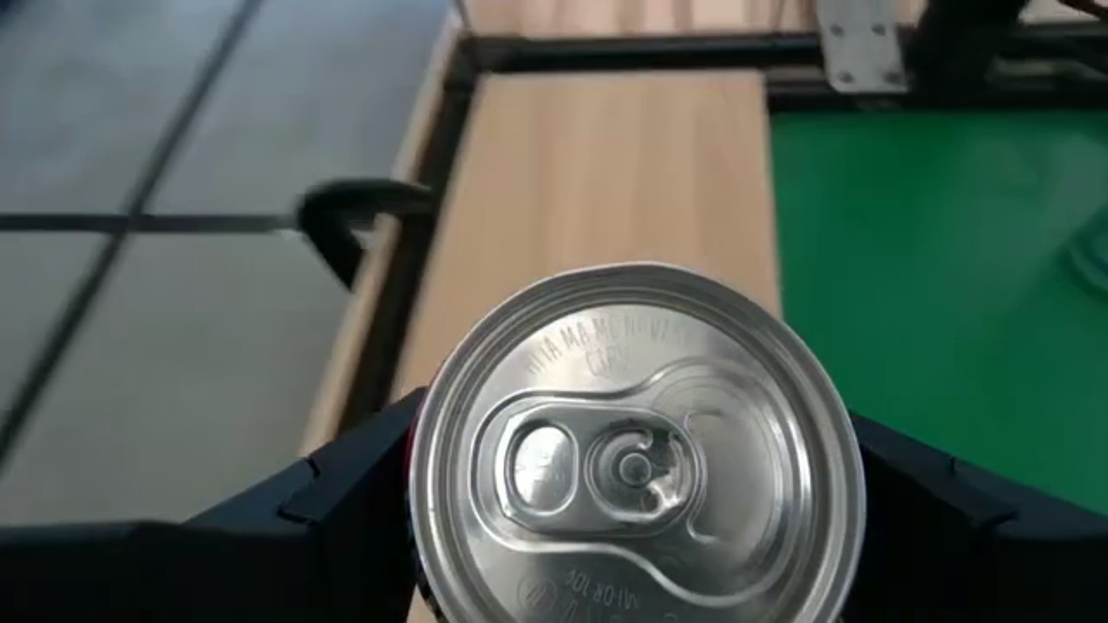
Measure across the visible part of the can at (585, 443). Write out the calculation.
Physical span ≈ 6.3 cm
Endpoints: (414, 443), (856, 443)
Span in pixels = 856 - 414 = 442 px
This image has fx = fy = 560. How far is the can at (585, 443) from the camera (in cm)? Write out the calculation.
Depth = focal length * physical span / span in pixels = 560 * 6.3 / 442 = 8.0 cm
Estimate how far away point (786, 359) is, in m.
0.088
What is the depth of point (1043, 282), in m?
0.337
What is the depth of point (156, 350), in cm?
142.0
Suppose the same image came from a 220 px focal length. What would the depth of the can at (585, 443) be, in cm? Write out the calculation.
Depth = focal length * physical span / span in pixels = 220 * 6.3 / 442 = 3.1 cm
